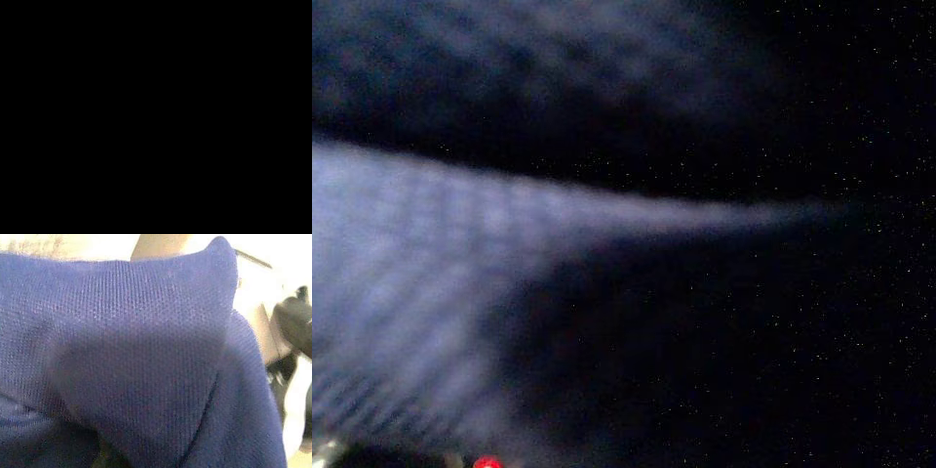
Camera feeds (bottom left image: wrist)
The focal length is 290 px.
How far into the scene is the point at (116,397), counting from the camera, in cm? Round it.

6 cm

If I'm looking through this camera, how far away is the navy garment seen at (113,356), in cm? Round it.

6 cm

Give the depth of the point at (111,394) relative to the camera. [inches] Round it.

2 in

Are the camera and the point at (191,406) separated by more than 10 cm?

no

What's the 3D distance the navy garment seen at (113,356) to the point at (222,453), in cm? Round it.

3 cm

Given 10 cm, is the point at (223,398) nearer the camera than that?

yes

